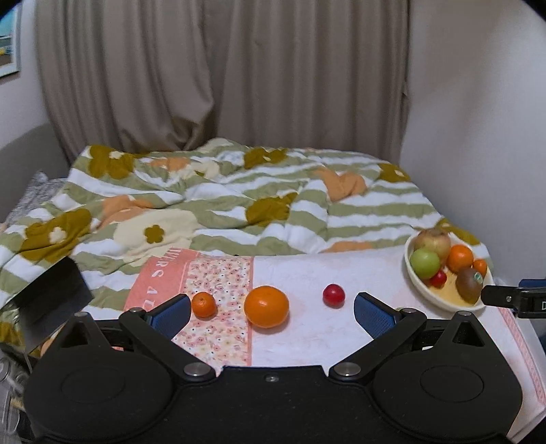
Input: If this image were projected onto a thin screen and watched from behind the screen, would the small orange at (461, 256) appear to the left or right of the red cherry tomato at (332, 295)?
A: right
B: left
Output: B
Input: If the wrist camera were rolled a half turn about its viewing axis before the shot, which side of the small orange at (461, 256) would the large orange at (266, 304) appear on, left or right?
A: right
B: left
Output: A
